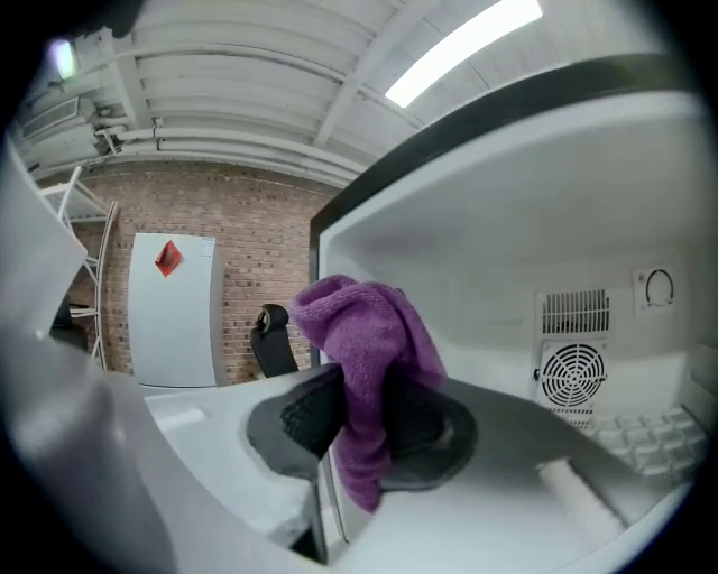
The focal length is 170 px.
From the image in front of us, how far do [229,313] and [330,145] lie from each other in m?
1.872

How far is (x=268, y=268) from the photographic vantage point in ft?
4.472

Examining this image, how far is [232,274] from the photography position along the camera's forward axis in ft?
3.931

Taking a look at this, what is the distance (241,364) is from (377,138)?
2.478m

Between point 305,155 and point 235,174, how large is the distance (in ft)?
2.313

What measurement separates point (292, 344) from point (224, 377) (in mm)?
617

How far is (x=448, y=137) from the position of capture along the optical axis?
0.045 metres

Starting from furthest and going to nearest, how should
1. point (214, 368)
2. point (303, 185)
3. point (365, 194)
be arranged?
point (303, 185)
point (214, 368)
point (365, 194)

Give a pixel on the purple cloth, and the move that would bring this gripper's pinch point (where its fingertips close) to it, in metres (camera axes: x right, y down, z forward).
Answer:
(368, 346), offset (0.010, -0.021, -0.025)

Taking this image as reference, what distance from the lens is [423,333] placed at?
0.086m

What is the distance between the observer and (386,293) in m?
0.094

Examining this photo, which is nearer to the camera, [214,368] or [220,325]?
[214,368]

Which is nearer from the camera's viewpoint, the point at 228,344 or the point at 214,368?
the point at 214,368

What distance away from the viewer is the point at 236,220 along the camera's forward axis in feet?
4.014

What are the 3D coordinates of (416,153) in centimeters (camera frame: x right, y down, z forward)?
(2.1, -5.2, 5.5)

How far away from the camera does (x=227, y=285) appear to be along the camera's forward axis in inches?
46.01

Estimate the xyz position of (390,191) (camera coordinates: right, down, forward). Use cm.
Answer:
(1.2, -4.1, 6.8)

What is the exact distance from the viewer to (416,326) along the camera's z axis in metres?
0.087
